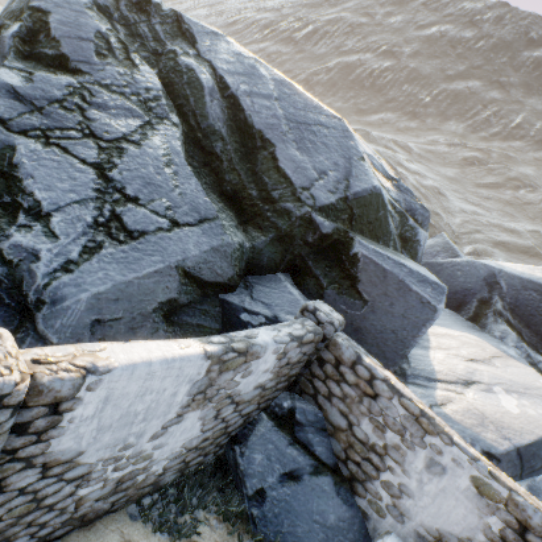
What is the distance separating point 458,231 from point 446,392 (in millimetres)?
29170

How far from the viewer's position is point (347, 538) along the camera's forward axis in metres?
7.62

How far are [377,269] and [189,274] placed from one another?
4384 mm

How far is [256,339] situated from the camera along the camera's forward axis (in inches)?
254

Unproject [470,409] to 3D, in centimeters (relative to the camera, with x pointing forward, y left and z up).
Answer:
(967, -405, -281)

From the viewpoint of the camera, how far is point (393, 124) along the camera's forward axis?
221 ft

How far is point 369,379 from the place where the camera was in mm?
7635

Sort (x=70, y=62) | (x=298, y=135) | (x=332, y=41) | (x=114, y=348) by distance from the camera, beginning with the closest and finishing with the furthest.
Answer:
(x=114, y=348), (x=70, y=62), (x=298, y=135), (x=332, y=41)

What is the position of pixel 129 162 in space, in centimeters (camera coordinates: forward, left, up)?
(815, 289, 222)

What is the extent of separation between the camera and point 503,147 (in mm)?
64952

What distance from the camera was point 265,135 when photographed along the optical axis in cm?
1067

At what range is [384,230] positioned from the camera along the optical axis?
1256 cm

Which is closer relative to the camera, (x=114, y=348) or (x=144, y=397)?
(x=114, y=348)

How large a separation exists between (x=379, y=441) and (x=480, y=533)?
171 cm

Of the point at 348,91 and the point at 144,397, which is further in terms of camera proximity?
the point at 348,91

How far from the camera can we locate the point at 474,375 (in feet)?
36.1

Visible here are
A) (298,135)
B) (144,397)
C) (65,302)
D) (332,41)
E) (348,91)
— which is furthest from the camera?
(332,41)

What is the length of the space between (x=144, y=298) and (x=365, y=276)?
512cm

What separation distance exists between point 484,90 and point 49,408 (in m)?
84.3

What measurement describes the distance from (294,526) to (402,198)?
9.93 meters

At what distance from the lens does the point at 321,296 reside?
1018 centimetres

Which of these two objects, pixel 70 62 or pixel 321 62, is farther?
pixel 321 62

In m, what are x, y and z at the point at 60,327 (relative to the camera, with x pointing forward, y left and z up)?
(6.26, 3.28, -0.86)
